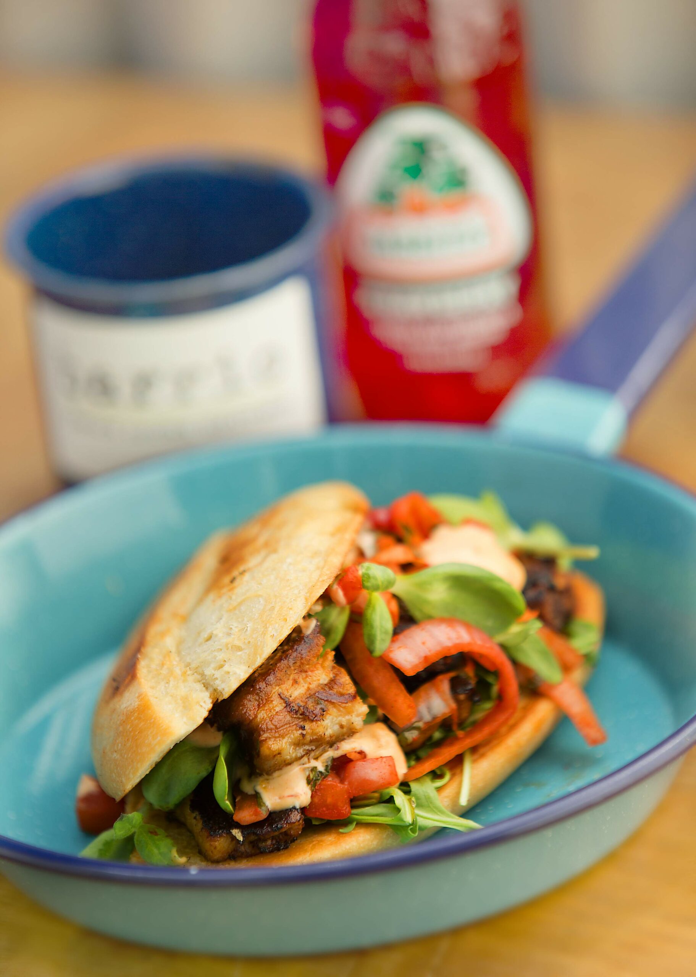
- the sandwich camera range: 42.6 centimeters.
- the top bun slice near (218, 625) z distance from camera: 42.1 centimeters.
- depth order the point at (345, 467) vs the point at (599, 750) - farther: The point at (345, 467).
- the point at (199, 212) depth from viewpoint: 61.4 centimeters.
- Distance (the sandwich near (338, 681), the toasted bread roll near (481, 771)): 4.2 centimeters.
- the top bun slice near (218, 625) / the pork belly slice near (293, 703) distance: 2.6 centimeters.
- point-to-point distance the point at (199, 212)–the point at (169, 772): 25.4 centimeters.
